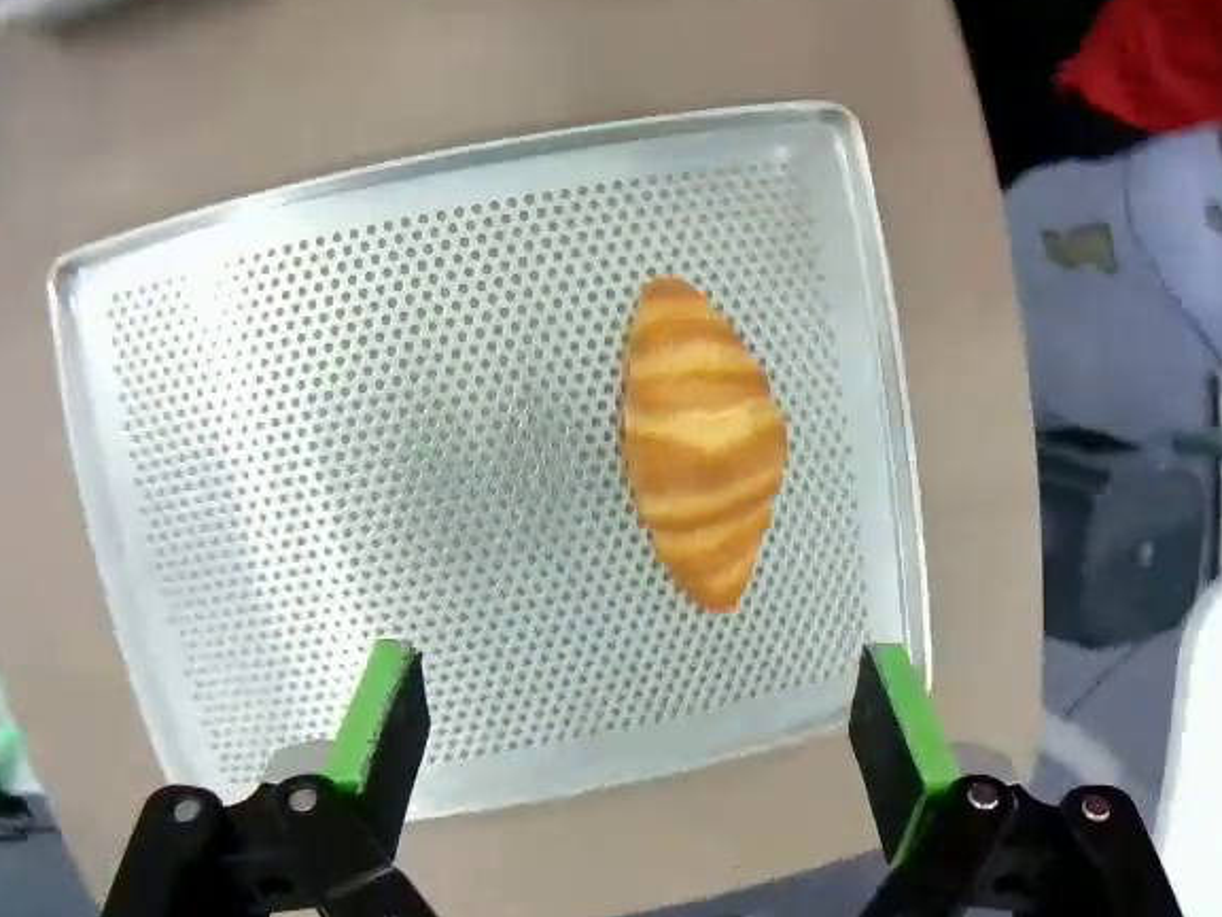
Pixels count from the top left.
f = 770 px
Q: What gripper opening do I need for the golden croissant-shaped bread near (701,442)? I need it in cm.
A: Around 7.0 cm across.
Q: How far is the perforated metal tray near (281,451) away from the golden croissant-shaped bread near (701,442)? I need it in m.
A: Best guess: 0.192 m.
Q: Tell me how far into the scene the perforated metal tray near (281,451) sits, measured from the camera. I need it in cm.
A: Roughly 32.9 cm from the viewpoint.
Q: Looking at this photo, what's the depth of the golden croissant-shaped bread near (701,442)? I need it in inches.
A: Its depth is about 12.0 in.
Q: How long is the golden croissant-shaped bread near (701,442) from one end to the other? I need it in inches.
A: My estimate is 5.5 in.
